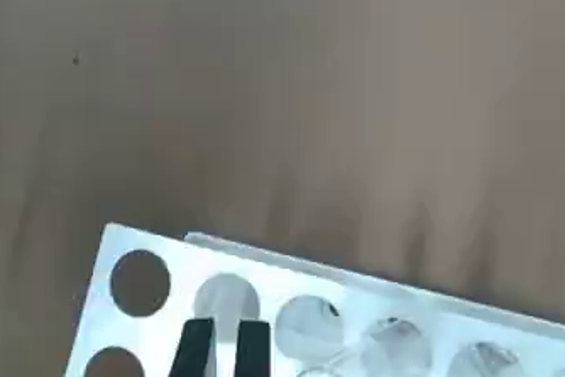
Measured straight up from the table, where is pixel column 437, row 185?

Its height is 0 millimeters.

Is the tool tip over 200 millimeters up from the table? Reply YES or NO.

NO.

